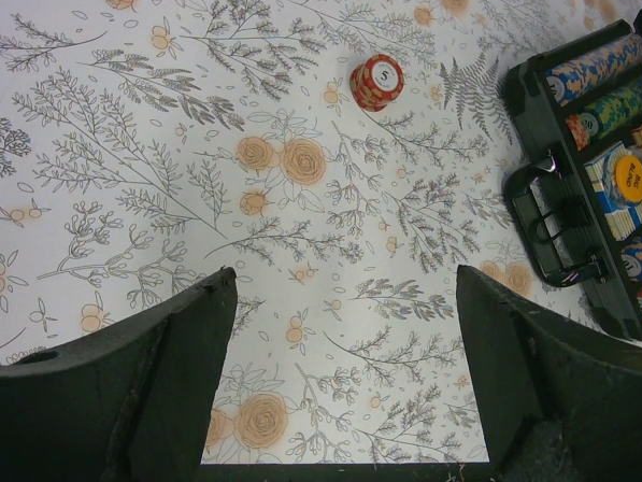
From the end effector fingertips to the yellow disc it is 41.1 cm.
